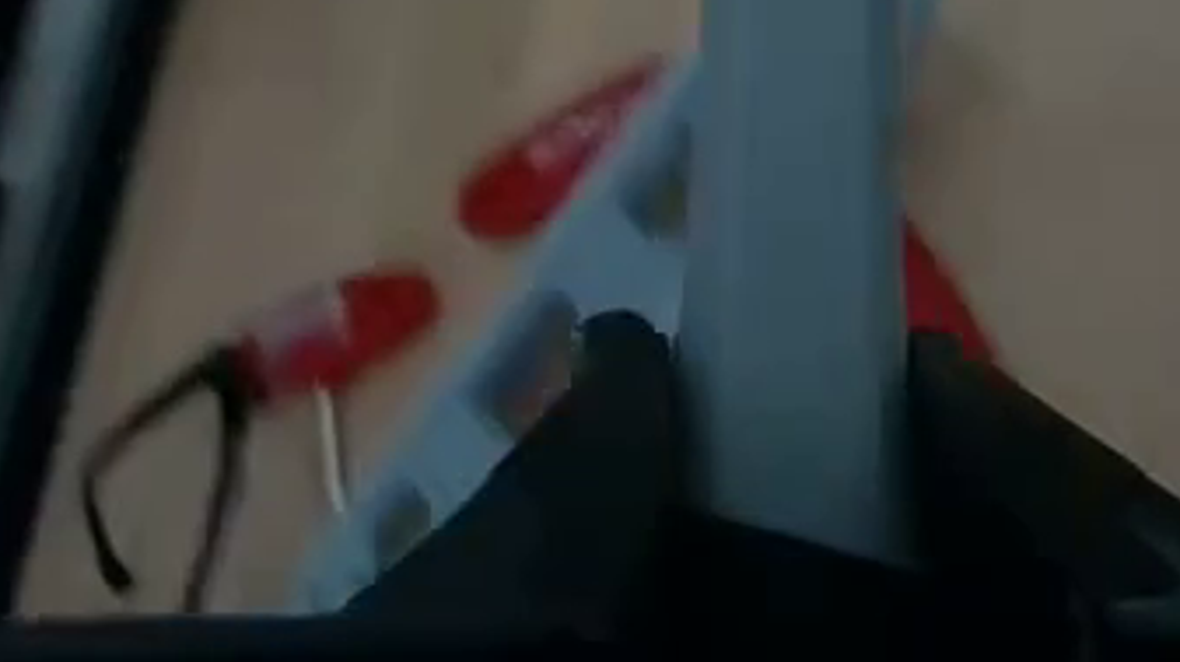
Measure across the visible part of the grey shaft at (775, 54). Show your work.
Actual size ≈ 1.8 cm
Edges: (697, 53), (900, 57)
Size in the image = √((900 - 697)² + (57 - 53)²) = 203 px
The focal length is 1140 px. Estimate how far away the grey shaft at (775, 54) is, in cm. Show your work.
Distance from the camera = focal length · actual size / size in the image = 1140 · 1.8 / 203 = 10.1 cm
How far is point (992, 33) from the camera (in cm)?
23.9
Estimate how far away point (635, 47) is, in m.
0.289
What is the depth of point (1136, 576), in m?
0.062
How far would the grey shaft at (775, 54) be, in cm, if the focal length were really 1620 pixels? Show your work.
Distance from the camera = focal length · actual size / size in the image = 1620 · 1.8 / 203 = 14.4 cm
